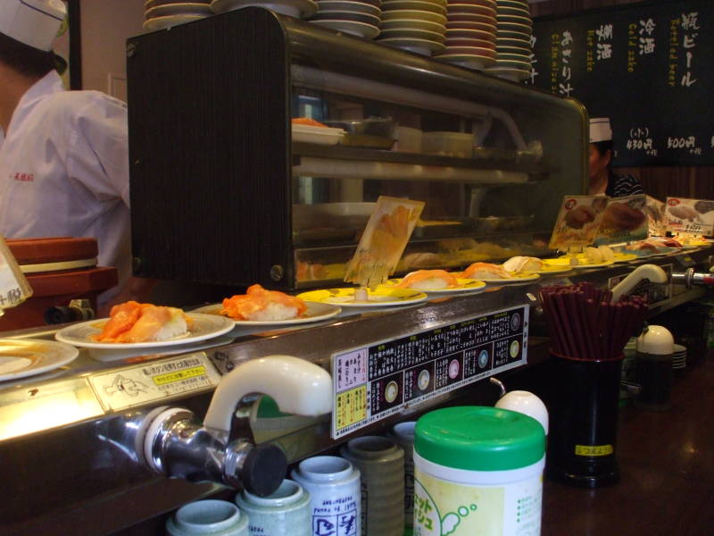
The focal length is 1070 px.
What's the span of the small plate of sushi at 144,329 along its longest direction?
Answer: about 5.9 inches
The white plate at 194,334: how long?
Answer: about 6.1 inches
Give the true size of the black cylindrical container at 585,422 along its longest axis.
Answer: about 4.9 inches
Estimate the black cylindrical container at 585,422's real width, not how big it looks in the image.
Answer: about 2.6 inches
Compare the real-world size of the yellow plate at 371,300 and the green cap lid at 479,439. Which is larger?
Answer: the yellow plate
Depth estimate for the black cylindrical container at 585,422, please.
Answer: about 41.6 inches
How far away from the viewer does the yellow plate at 371,300 sit?
Answer: about 43.8 inches
